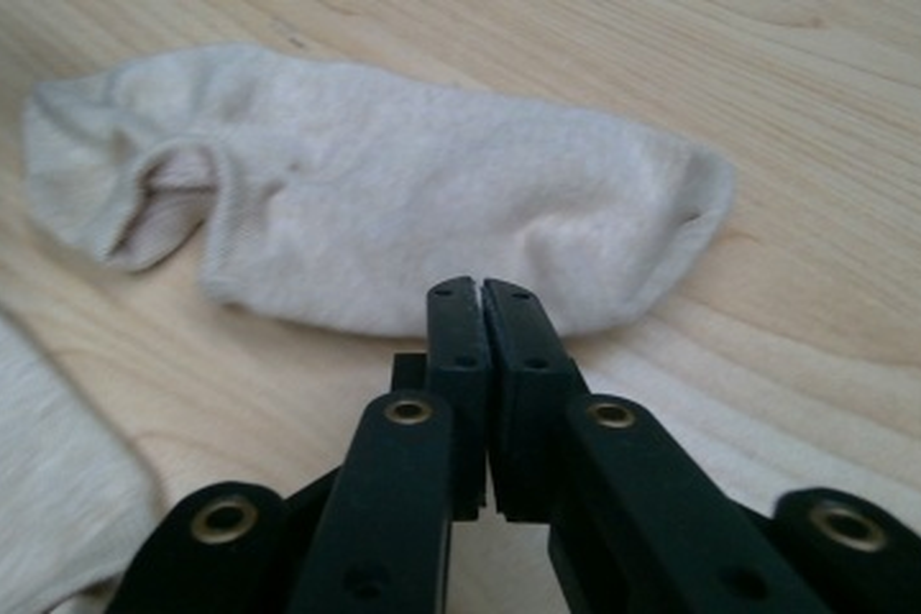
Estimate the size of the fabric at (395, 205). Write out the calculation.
Physical size: about 16.9 cm
Edges: (26, 134), (689, 263)
Size in the image = sqrt((689 - 26)^2 + (263 - 134)^2) = 675 px
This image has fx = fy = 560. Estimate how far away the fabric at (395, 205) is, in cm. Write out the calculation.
Distance from the camera = focal length * physical size / size in the image = 560 * 16.9 / 675 = 14.0 cm
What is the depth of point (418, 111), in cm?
14.6
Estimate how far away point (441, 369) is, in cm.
7.6
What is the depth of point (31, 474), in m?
0.107
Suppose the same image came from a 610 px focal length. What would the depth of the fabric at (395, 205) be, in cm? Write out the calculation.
Distance from the camera = focal length * physical size / size in the image = 610 * 16.9 / 675 = 15.3 cm
